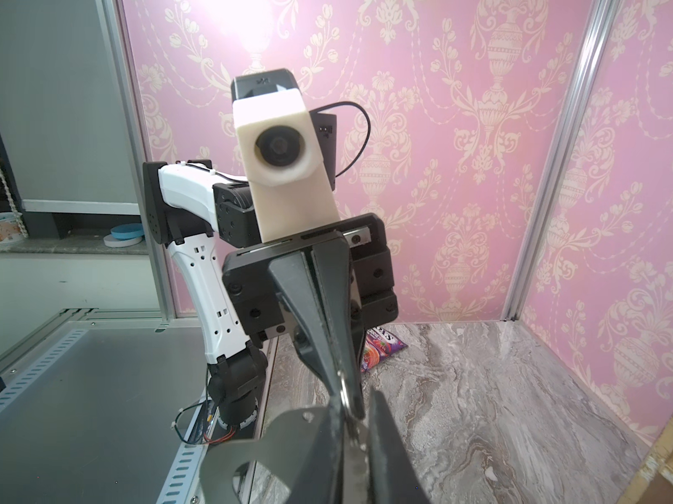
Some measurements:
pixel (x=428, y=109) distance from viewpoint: 66.4 cm.
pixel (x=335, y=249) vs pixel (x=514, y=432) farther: Pixel (x=514, y=432).
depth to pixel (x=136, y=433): 52.6 cm.
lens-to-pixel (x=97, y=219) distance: 87.3 cm.
